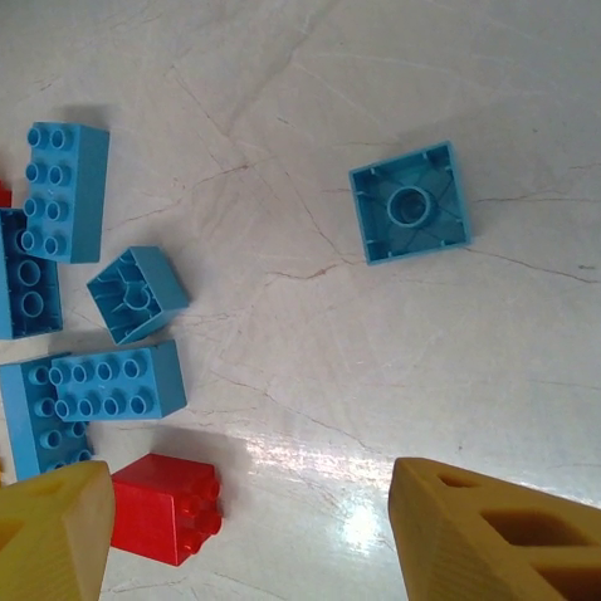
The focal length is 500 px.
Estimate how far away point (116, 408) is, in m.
0.225
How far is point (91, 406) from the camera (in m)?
0.226
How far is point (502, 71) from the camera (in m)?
0.156
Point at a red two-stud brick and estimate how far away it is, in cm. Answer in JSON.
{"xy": [167, 513], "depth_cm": 20.1}
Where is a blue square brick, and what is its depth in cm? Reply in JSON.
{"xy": [137, 293], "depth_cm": 22.2}
